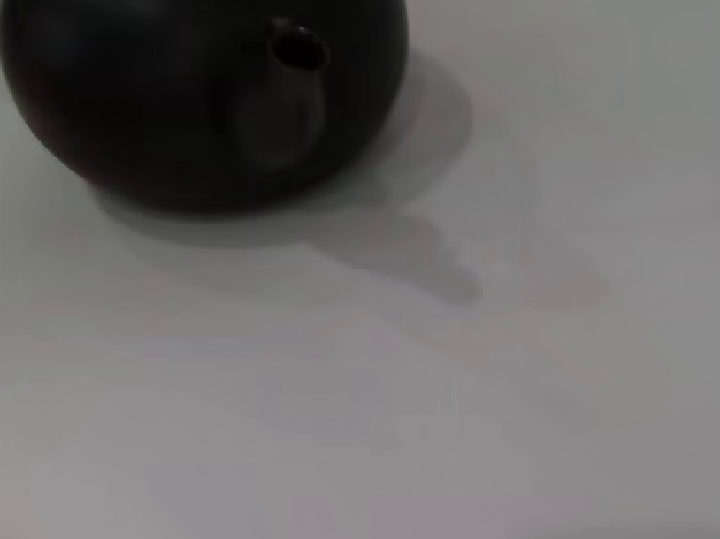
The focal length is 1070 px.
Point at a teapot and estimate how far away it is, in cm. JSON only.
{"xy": [200, 62], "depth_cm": 31.4}
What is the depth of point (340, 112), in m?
0.346
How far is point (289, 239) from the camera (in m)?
0.366
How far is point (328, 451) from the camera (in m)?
0.301
